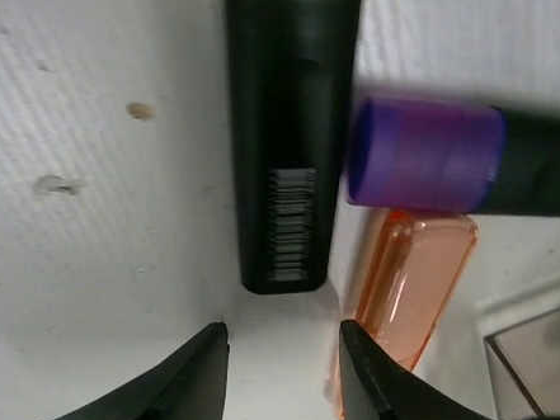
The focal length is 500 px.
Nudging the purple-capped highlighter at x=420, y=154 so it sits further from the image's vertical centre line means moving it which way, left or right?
Right

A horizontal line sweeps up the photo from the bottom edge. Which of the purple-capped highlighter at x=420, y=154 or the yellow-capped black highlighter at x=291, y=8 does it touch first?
The purple-capped highlighter

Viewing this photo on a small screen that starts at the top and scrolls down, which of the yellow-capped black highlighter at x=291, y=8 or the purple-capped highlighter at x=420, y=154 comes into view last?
The purple-capped highlighter

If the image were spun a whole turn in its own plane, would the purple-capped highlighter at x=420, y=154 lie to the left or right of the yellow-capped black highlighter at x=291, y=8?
Right

